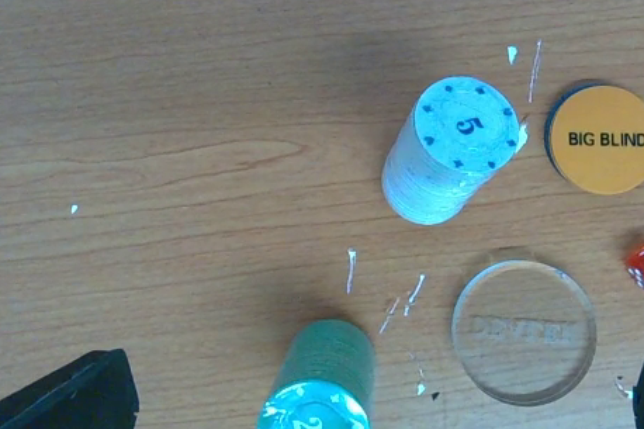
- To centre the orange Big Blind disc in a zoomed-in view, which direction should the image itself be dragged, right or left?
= left
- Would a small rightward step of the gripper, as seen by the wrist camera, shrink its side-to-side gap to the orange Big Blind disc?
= yes
